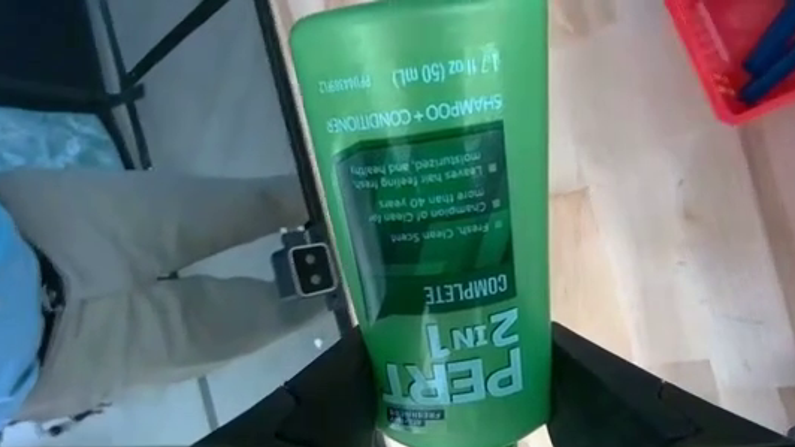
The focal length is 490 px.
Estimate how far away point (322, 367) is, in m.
0.083
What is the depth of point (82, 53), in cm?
200.4
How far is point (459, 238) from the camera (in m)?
0.075
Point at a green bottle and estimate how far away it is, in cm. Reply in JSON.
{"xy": [420, 69], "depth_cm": 6.5}
